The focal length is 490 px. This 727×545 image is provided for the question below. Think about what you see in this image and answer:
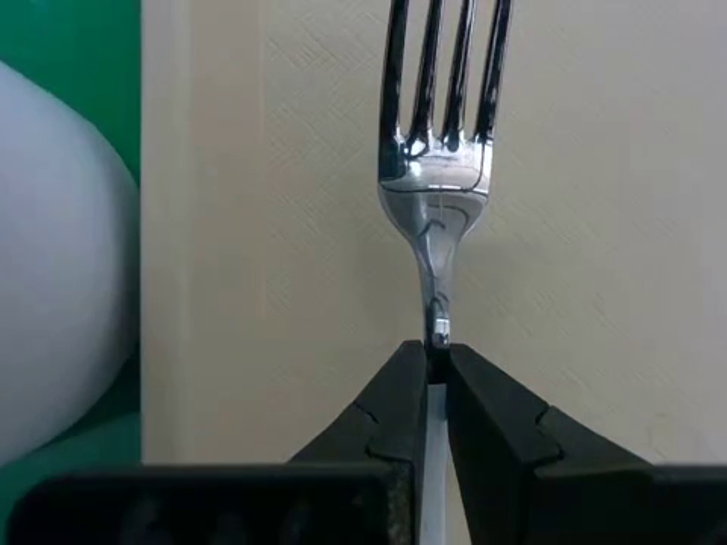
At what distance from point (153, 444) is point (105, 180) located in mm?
72

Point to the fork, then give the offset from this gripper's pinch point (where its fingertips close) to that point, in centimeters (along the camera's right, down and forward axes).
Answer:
[441, 168], offset (0.0, -4.3, -0.3)

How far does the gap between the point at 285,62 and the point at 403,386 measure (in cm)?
11.0

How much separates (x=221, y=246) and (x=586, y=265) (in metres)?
0.109

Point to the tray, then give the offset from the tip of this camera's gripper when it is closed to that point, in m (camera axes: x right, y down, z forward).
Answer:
[661, 227], offset (0.077, -0.034, 0.039)

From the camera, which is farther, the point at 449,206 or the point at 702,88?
the point at 702,88

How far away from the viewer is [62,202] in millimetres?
121

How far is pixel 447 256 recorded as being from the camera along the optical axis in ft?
0.348

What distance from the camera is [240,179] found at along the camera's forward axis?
145 millimetres

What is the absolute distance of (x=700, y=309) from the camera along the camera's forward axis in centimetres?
14.7

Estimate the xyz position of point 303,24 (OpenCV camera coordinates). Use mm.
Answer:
(-18, -75, 150)

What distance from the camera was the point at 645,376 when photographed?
14.4 centimetres

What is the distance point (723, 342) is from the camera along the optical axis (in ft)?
0.481

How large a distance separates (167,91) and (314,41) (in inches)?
1.78

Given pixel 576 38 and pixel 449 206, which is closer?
pixel 449 206

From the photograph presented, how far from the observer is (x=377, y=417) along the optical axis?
0.070 metres

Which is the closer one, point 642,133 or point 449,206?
point 449,206

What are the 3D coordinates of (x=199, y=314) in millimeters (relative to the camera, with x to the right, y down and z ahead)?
(-46, 12, 140)

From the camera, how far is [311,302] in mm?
143
